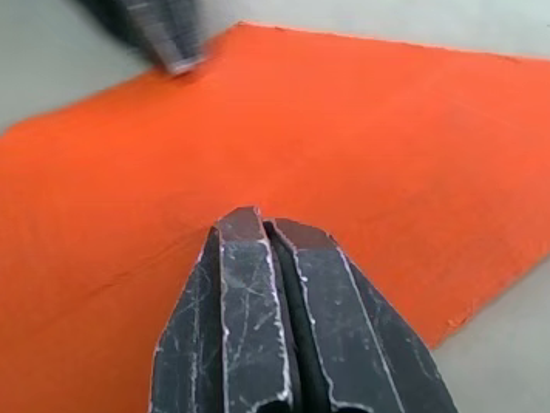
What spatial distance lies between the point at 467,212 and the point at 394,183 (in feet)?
0.043

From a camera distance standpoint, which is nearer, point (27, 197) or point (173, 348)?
point (173, 348)

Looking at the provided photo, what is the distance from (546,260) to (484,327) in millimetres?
16

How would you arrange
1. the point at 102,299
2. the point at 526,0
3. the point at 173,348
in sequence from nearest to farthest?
the point at 173,348 < the point at 102,299 < the point at 526,0

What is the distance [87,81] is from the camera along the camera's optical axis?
12.8cm

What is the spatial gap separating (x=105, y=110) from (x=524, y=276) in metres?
0.082

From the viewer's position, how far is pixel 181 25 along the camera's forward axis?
0.126m

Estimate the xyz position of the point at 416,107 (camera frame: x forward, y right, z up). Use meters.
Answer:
(0.118, 0.027, 0.019)

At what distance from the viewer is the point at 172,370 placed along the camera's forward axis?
0.064 meters

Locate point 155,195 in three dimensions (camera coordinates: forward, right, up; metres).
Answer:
(0.108, -0.022, 0.002)

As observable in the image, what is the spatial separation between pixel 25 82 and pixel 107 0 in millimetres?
28

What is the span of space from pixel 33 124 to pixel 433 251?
79 millimetres

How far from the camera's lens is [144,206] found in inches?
4.22

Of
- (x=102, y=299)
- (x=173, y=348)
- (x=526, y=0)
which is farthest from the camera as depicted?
(x=526, y=0)

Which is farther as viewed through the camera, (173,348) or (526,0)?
(526,0)

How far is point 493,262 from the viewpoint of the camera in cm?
10.3

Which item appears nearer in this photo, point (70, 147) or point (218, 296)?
point (218, 296)

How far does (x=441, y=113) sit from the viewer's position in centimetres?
11.7

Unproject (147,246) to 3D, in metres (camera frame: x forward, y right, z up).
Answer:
(0.103, -0.022, -0.007)

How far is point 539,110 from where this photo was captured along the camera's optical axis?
4.61 inches

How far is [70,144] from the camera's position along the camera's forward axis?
11.3 cm

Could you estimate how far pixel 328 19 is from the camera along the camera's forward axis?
13.6 cm
